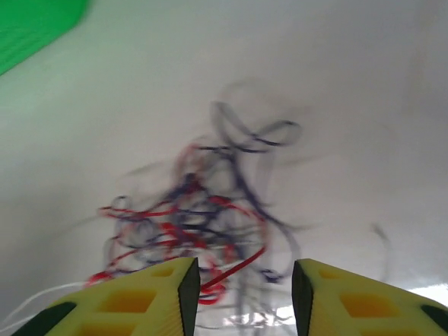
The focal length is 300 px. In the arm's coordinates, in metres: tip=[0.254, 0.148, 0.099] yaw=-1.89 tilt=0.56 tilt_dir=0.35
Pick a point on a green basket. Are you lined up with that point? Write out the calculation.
Green basket: pixel (38, 12)
Going straight down, the gripper lands at: (298, 219)
Offset right in the picture ≈ -0.159 m
Offset up in the picture ≈ 0.128 m
Picture right, in the arm's axes = (cos(yaw), sin(yaw)) = (cos(-1.89), sin(-1.89)) = (-0.314, -0.949)
Picture up, in the arm's axes = (-sin(yaw), cos(yaw)) = (0.949, -0.314)
Move = offset right × picture right + offset up × picture up = -0.159 × (-0.314, -0.949) + 0.128 × (0.949, -0.314) = (0.171, 0.111) m
Target = tip + move = (0.254, 0.148) + (0.171, 0.111) = (0.425, 0.259) m
Length of the move = √(0.171² + 0.111²) = 0.204 m
Lined up (within 0.02 m)? 0.204 ≥ 0.02, so no
